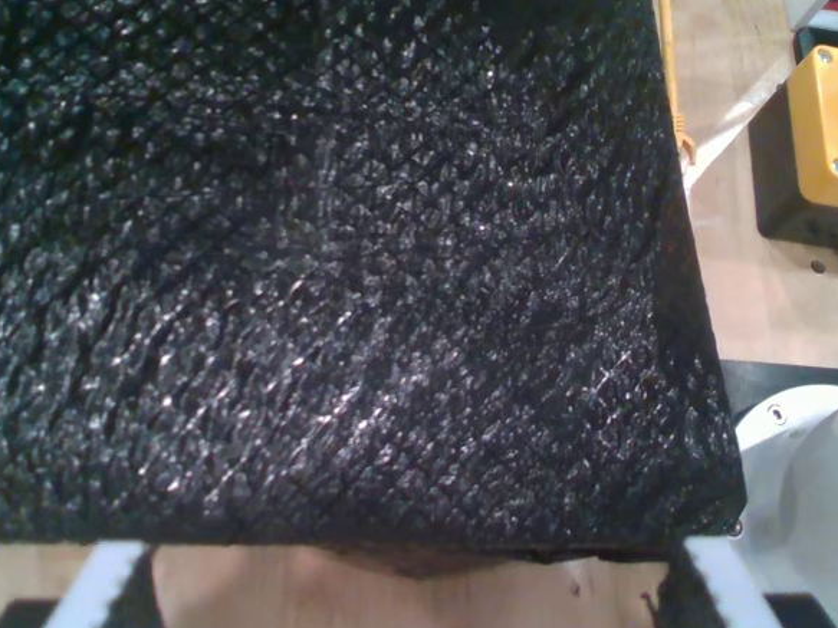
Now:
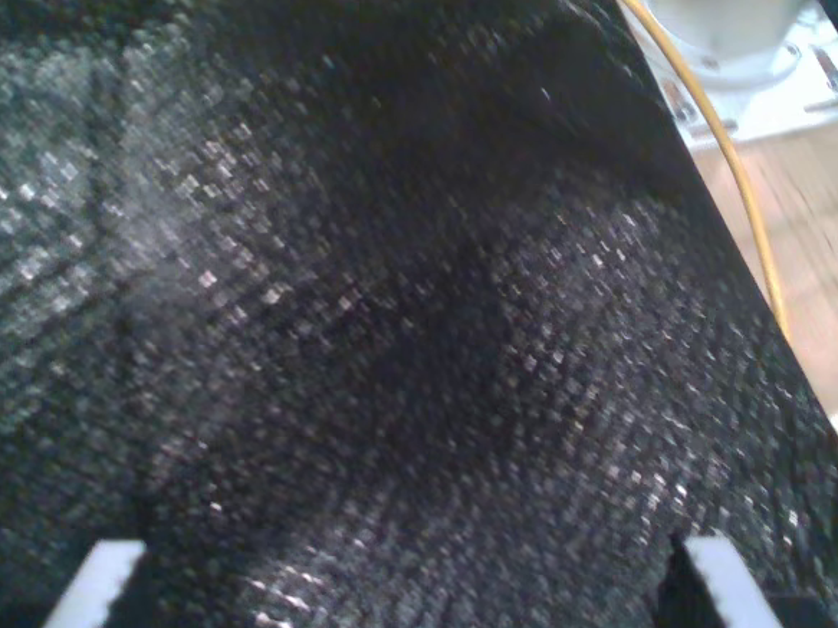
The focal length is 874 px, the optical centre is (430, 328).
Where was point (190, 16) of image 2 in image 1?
out of view
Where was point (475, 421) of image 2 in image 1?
out of view
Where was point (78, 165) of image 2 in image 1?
out of view
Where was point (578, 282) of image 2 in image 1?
out of view
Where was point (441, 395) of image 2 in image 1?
out of view
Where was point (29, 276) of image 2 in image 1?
out of view
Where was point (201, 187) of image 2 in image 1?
out of view
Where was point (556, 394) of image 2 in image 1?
out of view
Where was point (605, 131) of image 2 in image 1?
out of view
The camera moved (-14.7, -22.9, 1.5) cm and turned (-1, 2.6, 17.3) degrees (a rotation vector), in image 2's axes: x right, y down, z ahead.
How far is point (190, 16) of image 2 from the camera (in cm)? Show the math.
Match in image 1: out of view, so can't triangulate
Depth ≈ 40.1 cm
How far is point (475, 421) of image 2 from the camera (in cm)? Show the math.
Match in image 1: out of view, so can't triangulate
Depth ≈ 34.1 cm
